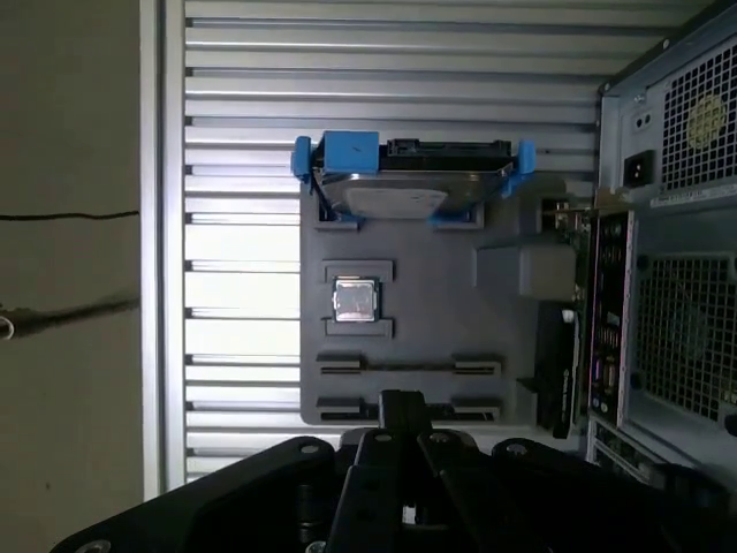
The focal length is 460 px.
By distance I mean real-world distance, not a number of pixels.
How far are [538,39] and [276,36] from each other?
0.702 ft

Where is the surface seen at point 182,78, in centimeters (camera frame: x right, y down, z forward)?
(-15.3, -16.7, 37.1)

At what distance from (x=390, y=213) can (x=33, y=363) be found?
4.097 ft

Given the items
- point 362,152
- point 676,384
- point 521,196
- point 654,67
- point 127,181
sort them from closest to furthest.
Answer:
point 362,152 < point 676,384 < point 654,67 < point 521,196 < point 127,181

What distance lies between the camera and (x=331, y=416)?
1.168 ft

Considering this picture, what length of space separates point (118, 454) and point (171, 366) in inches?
39.94

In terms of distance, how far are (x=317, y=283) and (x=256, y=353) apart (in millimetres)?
79

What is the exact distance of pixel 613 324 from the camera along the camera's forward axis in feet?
1.115

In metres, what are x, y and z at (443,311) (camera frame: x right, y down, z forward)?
(0.061, 0.024, 0.371)

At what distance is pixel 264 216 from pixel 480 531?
0.331 m

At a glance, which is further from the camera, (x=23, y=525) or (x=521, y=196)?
(x=23, y=525)

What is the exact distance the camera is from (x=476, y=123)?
373mm

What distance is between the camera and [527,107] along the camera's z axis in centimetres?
37.2

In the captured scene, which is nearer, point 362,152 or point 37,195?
point 362,152

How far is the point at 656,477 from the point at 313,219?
0.268 m

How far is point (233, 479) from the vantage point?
96 mm

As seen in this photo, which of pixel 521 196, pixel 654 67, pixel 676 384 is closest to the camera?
pixel 676 384

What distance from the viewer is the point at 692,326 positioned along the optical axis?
0.852ft

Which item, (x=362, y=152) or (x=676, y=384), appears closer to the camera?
(x=362, y=152)

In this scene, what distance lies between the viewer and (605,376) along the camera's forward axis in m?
0.345

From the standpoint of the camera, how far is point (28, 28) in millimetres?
1135

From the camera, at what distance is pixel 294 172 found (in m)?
0.218

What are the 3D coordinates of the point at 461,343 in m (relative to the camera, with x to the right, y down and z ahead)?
(0.075, 0.051, 0.372)
